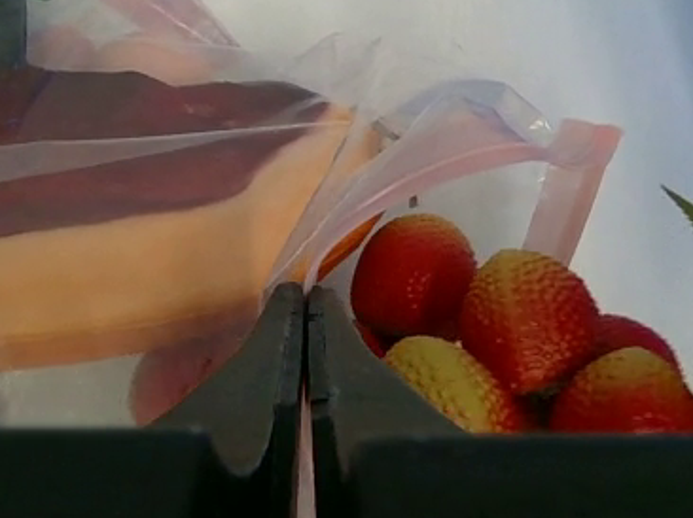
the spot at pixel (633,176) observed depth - 33.1 cm
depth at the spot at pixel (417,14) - 30.5 cm
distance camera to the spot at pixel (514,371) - 18.1 cm
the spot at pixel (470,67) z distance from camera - 31.0 cm
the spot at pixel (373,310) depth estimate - 21.6 cm
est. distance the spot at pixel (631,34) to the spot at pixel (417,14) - 10.9 cm
